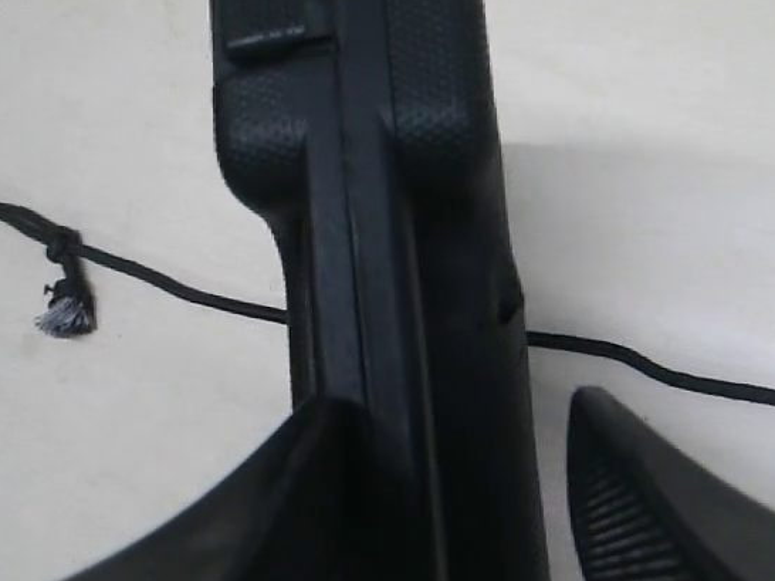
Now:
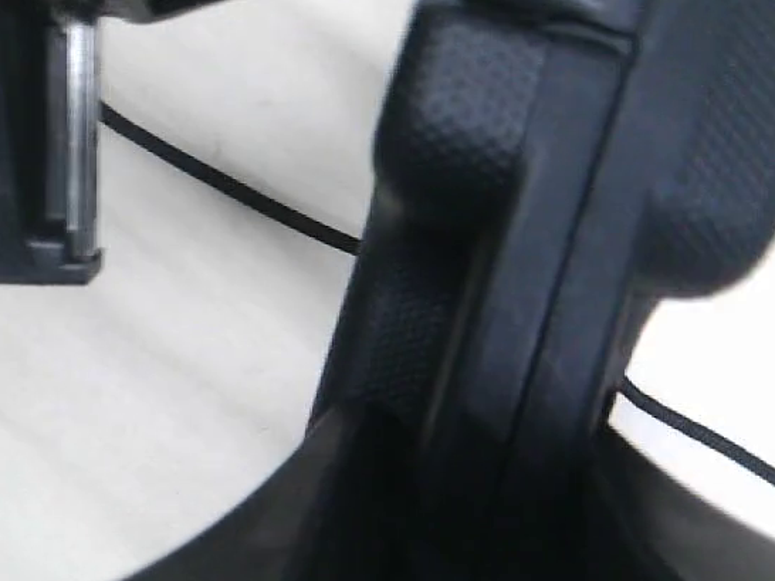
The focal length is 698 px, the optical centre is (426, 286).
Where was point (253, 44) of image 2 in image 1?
hidden
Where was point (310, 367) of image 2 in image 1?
hidden
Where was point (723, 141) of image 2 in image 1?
[280, 145]
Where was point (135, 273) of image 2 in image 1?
[217, 392]
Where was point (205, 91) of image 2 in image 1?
[227, 231]
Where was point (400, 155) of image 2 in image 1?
moved
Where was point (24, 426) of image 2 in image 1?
hidden
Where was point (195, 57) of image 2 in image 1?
[213, 208]
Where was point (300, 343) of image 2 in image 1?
hidden
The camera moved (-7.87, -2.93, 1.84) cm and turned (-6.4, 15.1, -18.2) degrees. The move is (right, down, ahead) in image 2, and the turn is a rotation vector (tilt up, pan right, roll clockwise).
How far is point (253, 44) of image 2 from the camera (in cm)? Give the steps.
Match in image 1: hidden, so can't triangulate
Depth by eye ≈ 30.5 cm
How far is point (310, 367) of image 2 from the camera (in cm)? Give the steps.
Match in image 1: hidden, so can't triangulate
Depth by eye ≈ 30.4 cm
